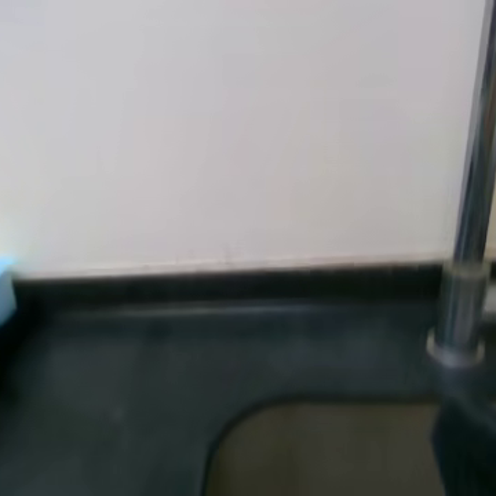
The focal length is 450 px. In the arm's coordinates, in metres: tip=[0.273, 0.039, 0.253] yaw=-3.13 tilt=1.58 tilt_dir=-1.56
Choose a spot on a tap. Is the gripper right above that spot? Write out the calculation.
Tap: at (484, 181)
Spot straight below the gripper: below the picture
Error right in the picture ≈ 0.183 m
Error up in the picture ≈ 0.249 m
Picture right, in the arm's axes = (cos(yaw), sin(yaw)) = (cos(-3.13), sin(-3.13)) = (-1.000, -0.012)
Picture up, in the arm's axes = (-sin(yaw), cos(yaw)) = (0.012, -1.000)
Move = error right × picture right + error up × picture up = 0.183 × (-1.000, -0.012) + 0.249 × (0.012, -1.000) = (-0.180, -0.251) m
Target = tip + move = (0.273, 0.039) + (-0.180, -0.251) = (0.093, -0.212) m
Distance to move = √((-0.180)² + (-0.251)²) = 0.309 m
Lined up (within 0.02 m)? 0.309 ≥ 0.02, so no
